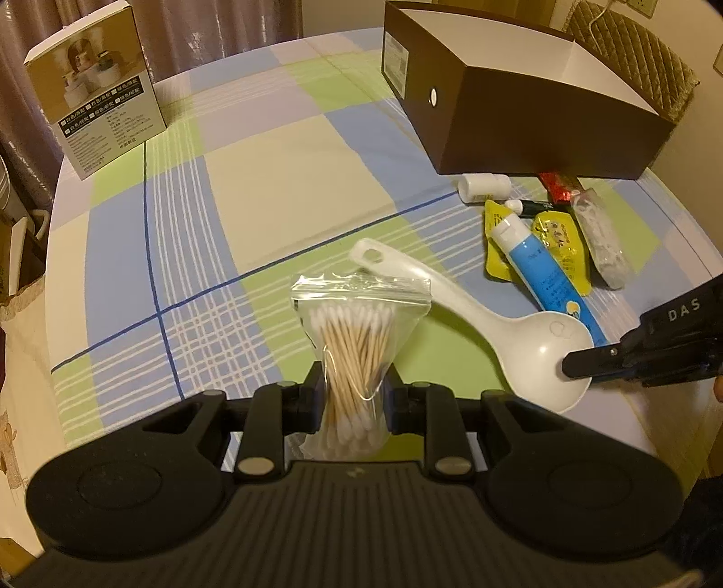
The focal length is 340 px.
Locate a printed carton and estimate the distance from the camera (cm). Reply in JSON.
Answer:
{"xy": [104, 86], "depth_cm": 24.1}

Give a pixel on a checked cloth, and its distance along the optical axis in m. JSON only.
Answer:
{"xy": [280, 172], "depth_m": 0.305}

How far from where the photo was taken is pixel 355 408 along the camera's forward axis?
0.126 metres

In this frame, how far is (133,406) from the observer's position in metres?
0.192

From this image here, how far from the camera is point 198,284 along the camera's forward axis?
0.243 meters

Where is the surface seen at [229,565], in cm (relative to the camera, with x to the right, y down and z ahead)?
(-1.8, 4.1, 3.4)

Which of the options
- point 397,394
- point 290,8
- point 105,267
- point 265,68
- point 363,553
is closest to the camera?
point 363,553

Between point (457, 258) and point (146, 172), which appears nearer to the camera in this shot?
point (457, 258)

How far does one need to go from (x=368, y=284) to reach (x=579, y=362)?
152 mm

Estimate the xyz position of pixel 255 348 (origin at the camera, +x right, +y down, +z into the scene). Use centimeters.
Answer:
(-6.9, 4.1, 22.1)

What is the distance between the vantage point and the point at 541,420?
7.5 cm

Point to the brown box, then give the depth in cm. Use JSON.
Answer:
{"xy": [533, 113], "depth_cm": 24.5}

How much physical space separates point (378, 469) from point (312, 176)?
28.5 cm

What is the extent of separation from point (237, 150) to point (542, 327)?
0.329 m

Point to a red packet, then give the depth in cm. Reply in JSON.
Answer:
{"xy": [561, 185], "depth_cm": 28.8}

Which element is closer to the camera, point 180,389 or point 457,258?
point 180,389

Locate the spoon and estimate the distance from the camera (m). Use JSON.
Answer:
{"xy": [537, 337], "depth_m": 0.207}

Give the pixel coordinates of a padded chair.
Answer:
(633, 54)

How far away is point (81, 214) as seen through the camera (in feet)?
0.905

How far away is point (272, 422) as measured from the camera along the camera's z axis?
7.8 cm

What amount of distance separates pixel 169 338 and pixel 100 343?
0.069m

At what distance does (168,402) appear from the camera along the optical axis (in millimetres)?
197

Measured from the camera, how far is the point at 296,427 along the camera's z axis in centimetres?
10.0
